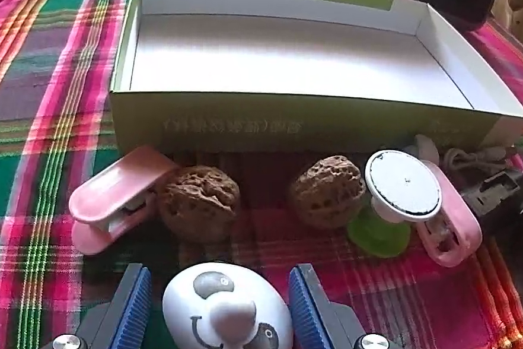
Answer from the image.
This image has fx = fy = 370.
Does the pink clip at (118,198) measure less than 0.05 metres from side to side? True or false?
True.
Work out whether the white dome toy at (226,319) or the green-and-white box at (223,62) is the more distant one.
green-and-white box
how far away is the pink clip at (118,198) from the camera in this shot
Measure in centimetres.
12.2
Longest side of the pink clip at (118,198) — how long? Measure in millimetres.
47
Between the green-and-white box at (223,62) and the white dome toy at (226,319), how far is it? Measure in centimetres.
16.4
